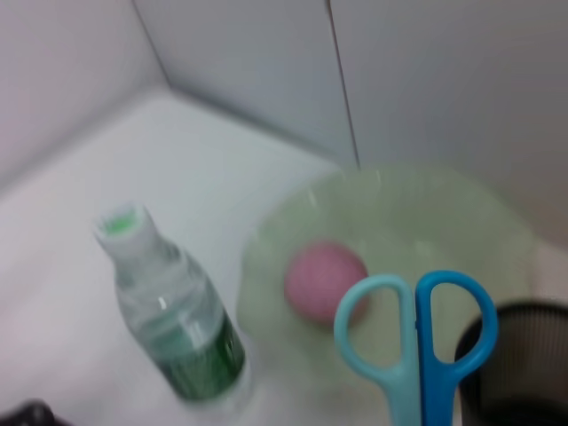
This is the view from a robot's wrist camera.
Between the point at column 21, row 206 and the point at column 287, row 307, the one more in the foreground is the point at column 287, row 307.
Checking the point at column 289, row 58 against the point at column 280, row 232, the one with less depth is the point at column 280, row 232.
The point at column 382, row 326 appears at a camera distance of 42cm.
The point at column 435, row 252 has a depth from the camera of 45cm.
